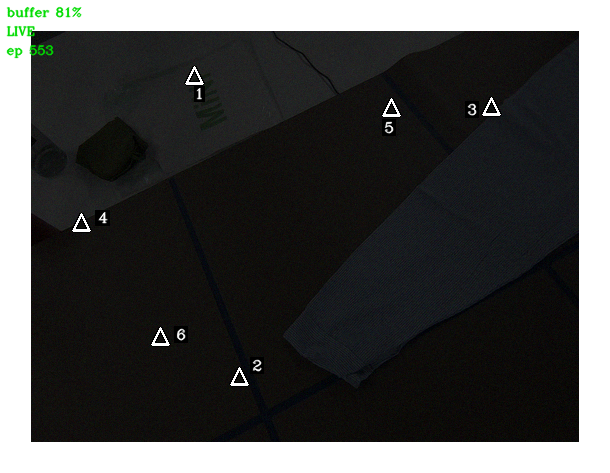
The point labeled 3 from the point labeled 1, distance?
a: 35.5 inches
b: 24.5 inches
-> b
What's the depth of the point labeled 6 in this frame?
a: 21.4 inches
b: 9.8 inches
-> a
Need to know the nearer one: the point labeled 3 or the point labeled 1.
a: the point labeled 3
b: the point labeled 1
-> a
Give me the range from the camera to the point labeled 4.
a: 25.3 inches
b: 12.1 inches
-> a
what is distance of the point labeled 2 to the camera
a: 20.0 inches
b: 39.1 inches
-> a
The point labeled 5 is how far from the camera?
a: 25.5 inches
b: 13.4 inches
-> a
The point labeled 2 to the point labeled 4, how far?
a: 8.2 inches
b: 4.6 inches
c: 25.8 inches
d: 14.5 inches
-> d
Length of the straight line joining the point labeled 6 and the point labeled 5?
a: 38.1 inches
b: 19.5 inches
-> b
